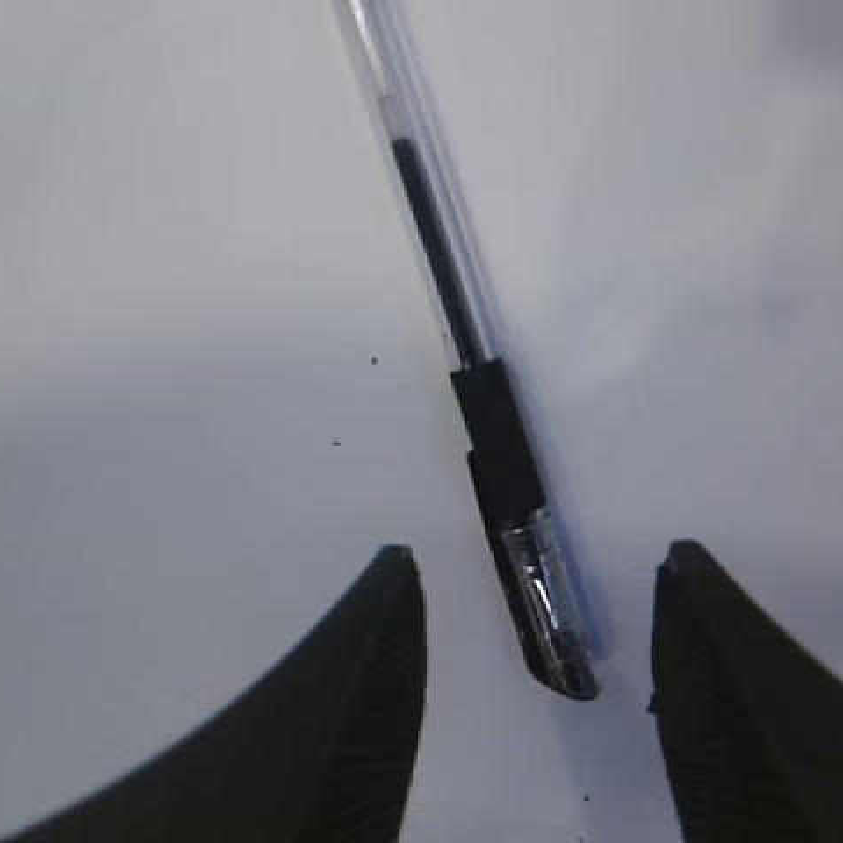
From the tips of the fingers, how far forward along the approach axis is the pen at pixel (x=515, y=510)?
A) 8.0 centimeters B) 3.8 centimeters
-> B
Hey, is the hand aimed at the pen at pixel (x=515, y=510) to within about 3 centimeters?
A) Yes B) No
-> A
